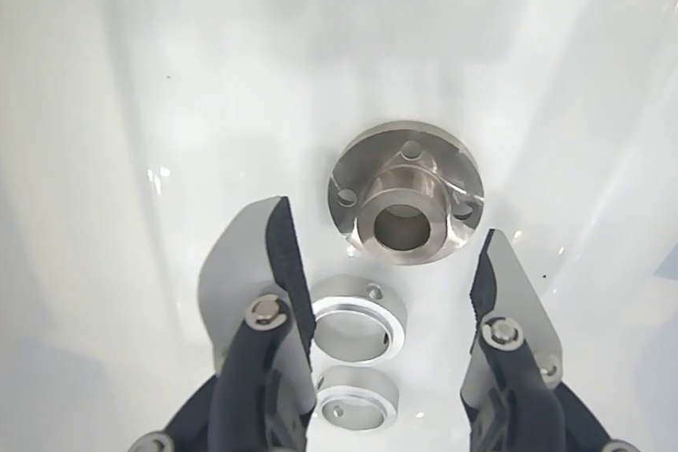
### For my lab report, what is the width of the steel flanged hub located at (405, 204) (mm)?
around 51 mm

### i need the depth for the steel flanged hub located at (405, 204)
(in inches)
around 4.7 in

